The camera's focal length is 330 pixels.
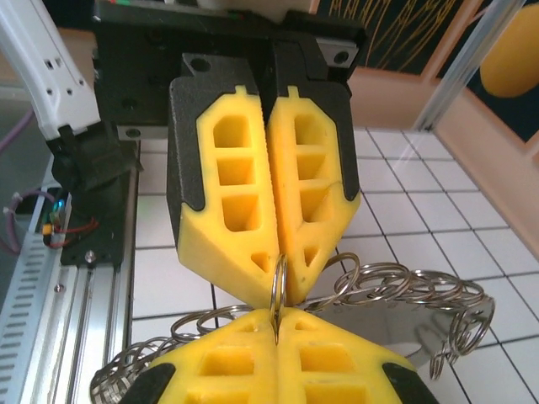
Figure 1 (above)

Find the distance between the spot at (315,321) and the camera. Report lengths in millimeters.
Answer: about 81 mm
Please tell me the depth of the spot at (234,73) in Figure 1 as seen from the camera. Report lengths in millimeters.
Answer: about 101 mm
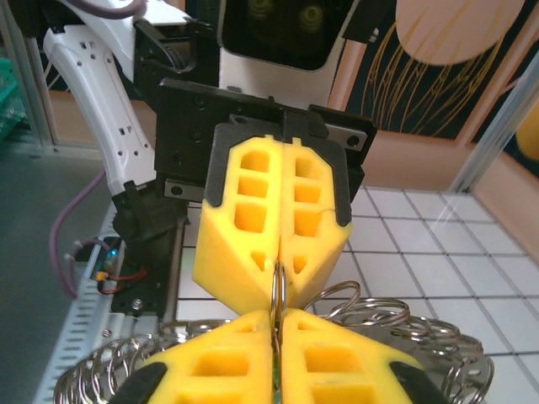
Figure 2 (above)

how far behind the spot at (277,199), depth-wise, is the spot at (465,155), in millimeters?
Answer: about 747 mm
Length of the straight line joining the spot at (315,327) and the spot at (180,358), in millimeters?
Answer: about 31 mm
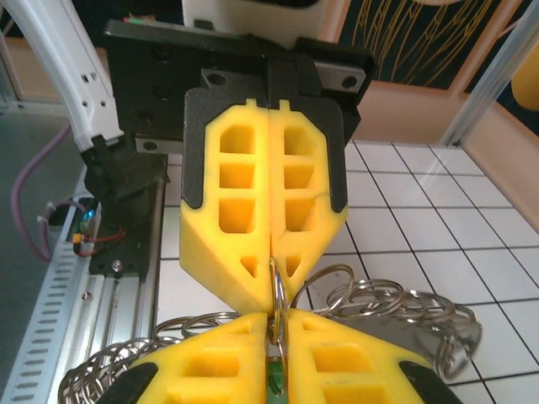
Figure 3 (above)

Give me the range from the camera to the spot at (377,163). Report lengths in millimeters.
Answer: about 710 mm
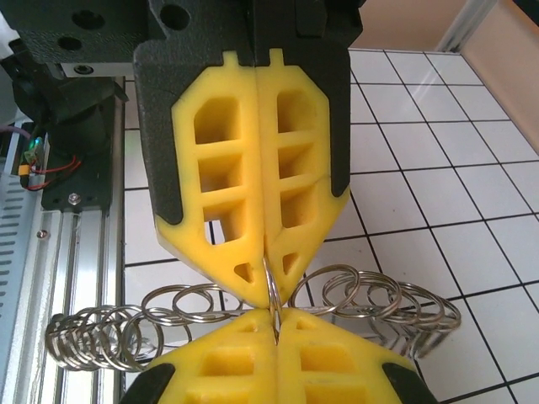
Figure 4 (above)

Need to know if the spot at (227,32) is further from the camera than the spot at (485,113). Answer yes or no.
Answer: no
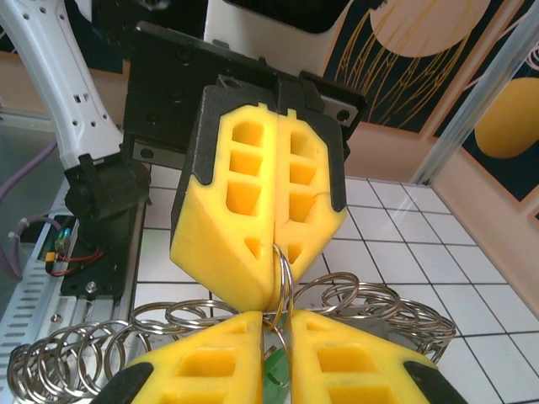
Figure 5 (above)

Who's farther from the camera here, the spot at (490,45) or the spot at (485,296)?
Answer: the spot at (490,45)
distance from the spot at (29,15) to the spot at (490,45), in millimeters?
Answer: about 830 mm
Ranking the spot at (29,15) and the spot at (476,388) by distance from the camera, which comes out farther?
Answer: the spot at (476,388)
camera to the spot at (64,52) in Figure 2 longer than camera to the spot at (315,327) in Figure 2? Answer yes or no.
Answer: yes
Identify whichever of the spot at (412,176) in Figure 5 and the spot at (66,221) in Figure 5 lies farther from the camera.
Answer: the spot at (412,176) in Figure 5
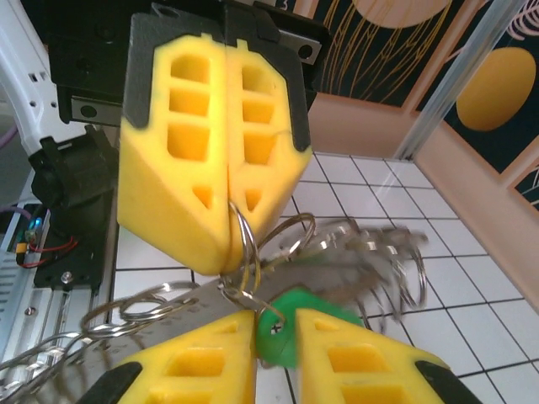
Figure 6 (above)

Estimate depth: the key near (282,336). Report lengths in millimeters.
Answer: about 89 mm
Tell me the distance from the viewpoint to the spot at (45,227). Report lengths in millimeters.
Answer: about 441 mm
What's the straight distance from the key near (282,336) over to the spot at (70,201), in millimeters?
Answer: about 349 mm
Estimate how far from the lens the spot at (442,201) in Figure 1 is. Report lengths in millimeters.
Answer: about 669 mm
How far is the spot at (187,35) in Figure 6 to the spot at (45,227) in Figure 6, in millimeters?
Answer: about 451 mm
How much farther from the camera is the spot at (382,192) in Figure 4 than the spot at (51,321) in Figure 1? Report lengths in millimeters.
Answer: 115 mm
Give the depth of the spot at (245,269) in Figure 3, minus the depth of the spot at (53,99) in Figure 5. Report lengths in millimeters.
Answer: -256 mm
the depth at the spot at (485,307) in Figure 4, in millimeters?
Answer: about 416 mm
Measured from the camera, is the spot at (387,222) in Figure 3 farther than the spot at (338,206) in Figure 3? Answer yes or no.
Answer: yes
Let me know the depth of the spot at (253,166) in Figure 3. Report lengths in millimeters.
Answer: about 100 mm
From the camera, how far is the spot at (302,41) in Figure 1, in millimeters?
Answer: about 112 mm
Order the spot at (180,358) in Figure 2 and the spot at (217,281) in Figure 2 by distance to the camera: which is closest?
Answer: the spot at (180,358) in Figure 2
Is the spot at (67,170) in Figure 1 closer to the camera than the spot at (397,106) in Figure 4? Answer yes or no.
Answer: yes
